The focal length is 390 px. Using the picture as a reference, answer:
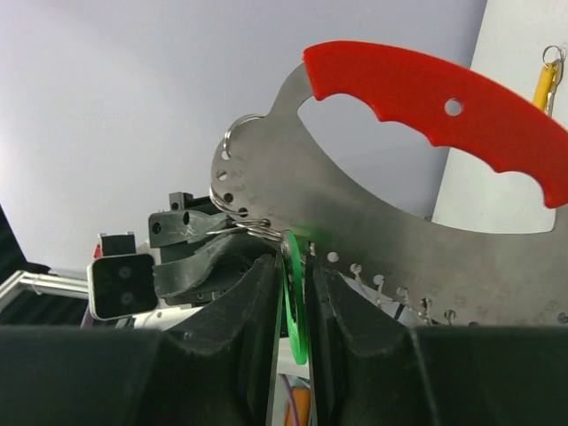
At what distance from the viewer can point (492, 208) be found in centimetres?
38.9

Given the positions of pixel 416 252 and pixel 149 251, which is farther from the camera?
pixel 149 251

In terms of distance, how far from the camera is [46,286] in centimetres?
88.0

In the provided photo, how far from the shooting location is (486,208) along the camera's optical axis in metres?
0.404

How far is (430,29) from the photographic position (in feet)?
1.664

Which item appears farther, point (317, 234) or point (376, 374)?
point (317, 234)

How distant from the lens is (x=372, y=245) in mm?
154

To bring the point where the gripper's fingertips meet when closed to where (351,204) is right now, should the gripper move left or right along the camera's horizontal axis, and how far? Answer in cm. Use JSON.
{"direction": "right", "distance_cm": 2.3}

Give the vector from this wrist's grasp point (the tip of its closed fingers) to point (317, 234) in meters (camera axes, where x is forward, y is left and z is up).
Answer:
(0.006, -0.010, 0.009)

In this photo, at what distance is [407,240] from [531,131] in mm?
58

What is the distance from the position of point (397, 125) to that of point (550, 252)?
1.570 ft

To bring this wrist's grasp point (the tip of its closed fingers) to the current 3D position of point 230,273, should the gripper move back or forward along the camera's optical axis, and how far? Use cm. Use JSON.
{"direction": "forward", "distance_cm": 8.8}

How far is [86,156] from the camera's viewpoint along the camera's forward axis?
29.35 inches

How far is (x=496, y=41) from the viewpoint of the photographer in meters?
0.424

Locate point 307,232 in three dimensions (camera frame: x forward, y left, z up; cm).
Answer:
(15.6, -1.0, -0.8)

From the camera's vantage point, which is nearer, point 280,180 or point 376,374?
point 376,374

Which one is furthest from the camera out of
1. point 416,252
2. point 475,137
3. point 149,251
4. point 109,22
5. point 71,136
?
point 71,136

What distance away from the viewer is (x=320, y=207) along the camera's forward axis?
15.4cm

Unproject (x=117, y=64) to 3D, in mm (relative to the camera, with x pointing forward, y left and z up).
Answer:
(630, 268, 240)

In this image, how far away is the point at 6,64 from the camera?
67.4 centimetres

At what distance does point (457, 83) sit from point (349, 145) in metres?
0.505

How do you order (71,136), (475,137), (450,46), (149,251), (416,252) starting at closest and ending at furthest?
(475,137) < (416,252) < (149,251) < (450,46) < (71,136)

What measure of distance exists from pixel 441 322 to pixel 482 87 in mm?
92

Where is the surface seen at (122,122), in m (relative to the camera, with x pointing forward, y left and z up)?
(0.687, 0.282, 0.159)

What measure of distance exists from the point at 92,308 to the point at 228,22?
456 millimetres

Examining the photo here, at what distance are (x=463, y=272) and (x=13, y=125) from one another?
2.790 ft

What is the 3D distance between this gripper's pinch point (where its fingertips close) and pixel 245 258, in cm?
8.0
